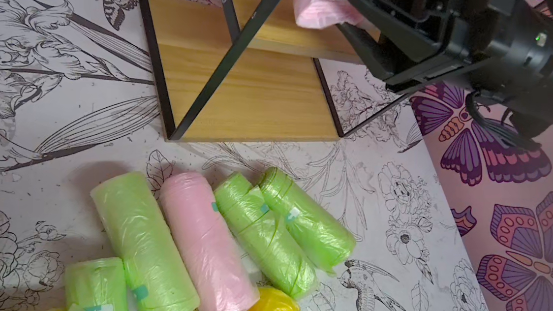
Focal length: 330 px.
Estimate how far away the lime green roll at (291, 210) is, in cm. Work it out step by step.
True size ~ 13.7 cm
Edges: (260, 182), (344, 259)
Apparent size = sqrt((344 - 260)**2 + (259 - 182)**2) = 114 px
Depth = focal length * true size / apparent size = 330 * 13.7 / 114 = 39.7 cm
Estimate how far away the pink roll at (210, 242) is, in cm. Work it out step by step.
True size ~ 5.2 cm
Edges: (181, 256), (230, 234)
Apparent size = sqrt((230 - 181)**2 + (256 - 234)**2) = 54 px
Depth = focal length * true size / apparent size = 330 * 5.2 / 54 = 31.8 cm
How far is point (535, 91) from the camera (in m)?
0.219
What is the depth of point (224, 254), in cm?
32.5
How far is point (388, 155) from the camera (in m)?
0.599
